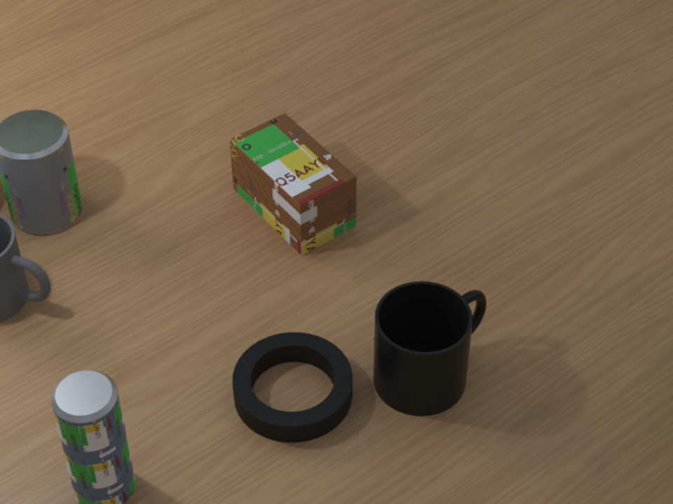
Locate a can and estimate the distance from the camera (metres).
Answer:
[38, 171], 1.315 metres

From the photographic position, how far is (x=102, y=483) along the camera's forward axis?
111.5cm

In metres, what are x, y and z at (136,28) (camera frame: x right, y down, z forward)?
(-0.240, -0.269, 1.621)

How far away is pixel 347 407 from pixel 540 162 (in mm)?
397

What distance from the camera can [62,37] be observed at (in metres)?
1.609

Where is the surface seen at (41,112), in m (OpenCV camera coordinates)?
(-0.293, -0.139, 1.344)

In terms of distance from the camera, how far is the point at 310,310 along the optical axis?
51.47 inches

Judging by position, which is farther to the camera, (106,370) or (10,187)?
(10,187)

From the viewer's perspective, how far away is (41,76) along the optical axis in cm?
155.8

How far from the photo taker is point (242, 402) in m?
1.200

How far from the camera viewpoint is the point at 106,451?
1089 millimetres

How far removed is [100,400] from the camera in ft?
3.490

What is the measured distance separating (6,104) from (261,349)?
0.486 meters

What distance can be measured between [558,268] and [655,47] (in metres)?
0.389

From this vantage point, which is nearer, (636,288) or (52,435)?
(52,435)

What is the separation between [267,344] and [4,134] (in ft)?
1.105

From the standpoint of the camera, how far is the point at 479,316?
1250mm

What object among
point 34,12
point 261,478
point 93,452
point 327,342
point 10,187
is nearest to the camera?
point 93,452

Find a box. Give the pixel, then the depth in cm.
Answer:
(294, 183), 132.8 cm
